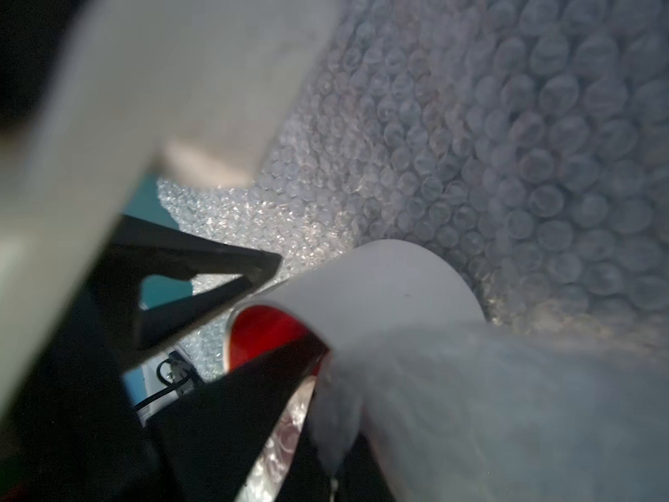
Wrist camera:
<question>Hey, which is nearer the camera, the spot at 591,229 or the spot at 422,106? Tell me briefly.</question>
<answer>It looks like the spot at 591,229 is nearer.</answer>
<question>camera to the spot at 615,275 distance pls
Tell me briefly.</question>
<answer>Roughly 96 mm.</answer>
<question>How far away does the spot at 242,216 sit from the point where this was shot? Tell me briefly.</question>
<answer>Its depth is about 220 mm.</answer>
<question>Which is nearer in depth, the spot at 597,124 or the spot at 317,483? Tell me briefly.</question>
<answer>That's the spot at 317,483.</answer>
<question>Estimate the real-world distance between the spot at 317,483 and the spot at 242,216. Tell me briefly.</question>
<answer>The distance is about 186 mm.</answer>
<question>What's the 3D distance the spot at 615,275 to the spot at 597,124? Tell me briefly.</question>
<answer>Close to 45 mm.</answer>
